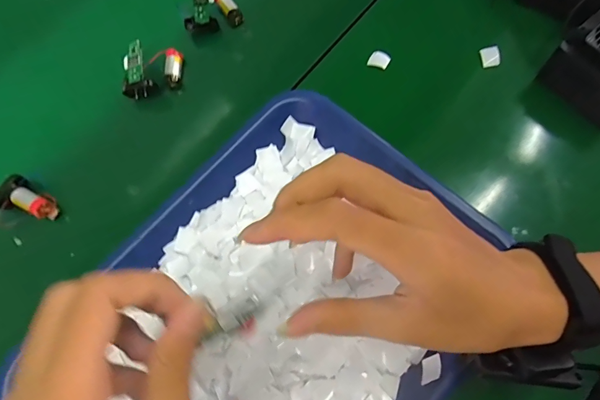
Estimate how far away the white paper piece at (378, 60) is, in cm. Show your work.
Opposite edges: (369, 57), (389, 62)
True size: about 2.1 cm
Size in the image = sqrt((389 - 369)^2 + (62 - 57)^2) = 21 px
Focal length: about 380 px
Depth = focal length * true size / size in the image = 380 * 2.1 / 21 = 38.0 cm
